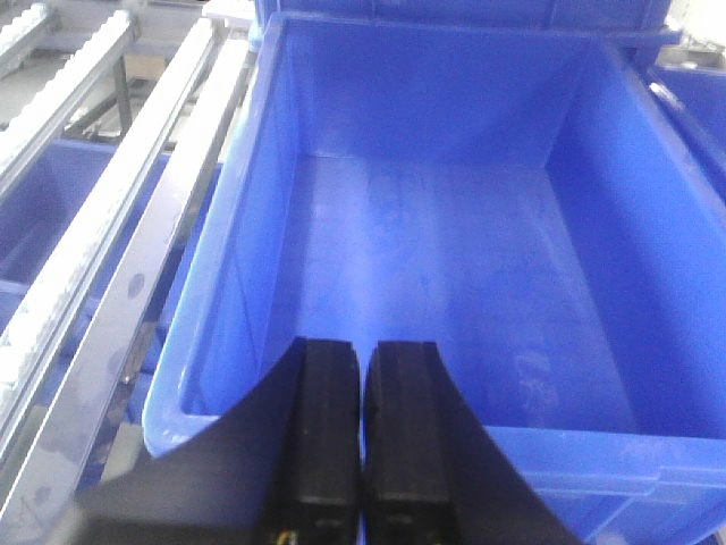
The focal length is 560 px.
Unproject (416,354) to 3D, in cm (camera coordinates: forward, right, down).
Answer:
(10.8, 1.3, 2.1)

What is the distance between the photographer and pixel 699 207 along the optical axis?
39.0 centimetres

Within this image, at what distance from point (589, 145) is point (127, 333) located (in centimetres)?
47.0

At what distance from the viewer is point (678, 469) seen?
0.839 ft

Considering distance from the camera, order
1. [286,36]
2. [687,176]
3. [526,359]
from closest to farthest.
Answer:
[687,176] → [526,359] → [286,36]

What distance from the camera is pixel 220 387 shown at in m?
0.32

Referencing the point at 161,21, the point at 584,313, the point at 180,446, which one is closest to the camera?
the point at 180,446

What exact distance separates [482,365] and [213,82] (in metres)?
0.57

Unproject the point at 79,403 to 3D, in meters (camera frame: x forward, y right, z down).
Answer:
(0.410, -0.195, 0.115)

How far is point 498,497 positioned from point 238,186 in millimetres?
331

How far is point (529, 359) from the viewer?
19.05 inches

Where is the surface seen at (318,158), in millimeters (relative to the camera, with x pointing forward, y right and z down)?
(675, -36, -105)

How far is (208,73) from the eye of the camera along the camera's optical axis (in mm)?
940

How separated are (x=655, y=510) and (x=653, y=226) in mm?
221

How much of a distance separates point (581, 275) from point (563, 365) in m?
0.11

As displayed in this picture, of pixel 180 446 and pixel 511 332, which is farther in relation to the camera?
pixel 511 332

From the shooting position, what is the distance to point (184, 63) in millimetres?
916

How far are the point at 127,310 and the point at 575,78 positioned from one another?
0.50 metres

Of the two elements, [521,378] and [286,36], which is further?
[286,36]

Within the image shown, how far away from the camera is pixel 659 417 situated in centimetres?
41.7

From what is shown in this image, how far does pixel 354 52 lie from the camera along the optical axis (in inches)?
23.31

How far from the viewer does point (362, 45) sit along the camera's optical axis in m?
0.59

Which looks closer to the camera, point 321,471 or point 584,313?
point 321,471
